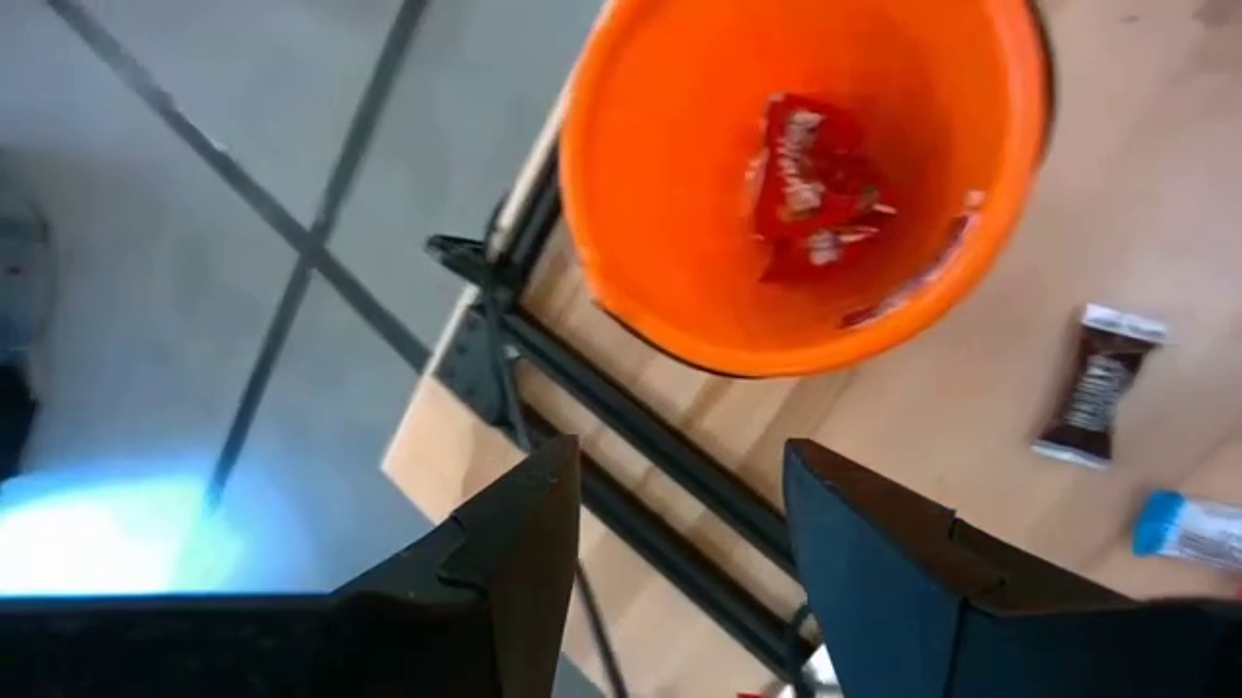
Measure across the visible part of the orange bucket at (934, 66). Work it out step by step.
Actual size ≈ 16.3 cm
Edge pixels: (563, 188), (1027, 188)
Size in the image = 1027 − 563 = 464 px
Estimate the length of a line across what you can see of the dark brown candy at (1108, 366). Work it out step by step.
Actual size ≈ 7.0 cm
Edge pixels: (1073, 460), (1128, 314)
Size in the image = √((1128 − 1073)² + (460 − 314)²) = 156 px
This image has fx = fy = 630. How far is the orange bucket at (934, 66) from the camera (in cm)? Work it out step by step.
Distance = focal length × actual size / size in the image = 630 × 16.3 / 464 = 22.1 cm
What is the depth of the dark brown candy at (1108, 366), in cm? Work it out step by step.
Distance = focal length × actual size / size in the image = 630 × 7.0 / 156 = 28.3 cm
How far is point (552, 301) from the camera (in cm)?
42.0
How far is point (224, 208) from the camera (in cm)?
188.3
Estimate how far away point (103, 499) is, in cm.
241.5
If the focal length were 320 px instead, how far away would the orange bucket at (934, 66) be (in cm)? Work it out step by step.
Distance = focal length × actual size / size in the image = 320 × 16.3 / 464 = 11.2 cm
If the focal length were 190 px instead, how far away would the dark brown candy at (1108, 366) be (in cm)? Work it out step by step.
Distance = focal length × actual size / size in the image = 190 × 7.0 / 156 = 8.5 cm
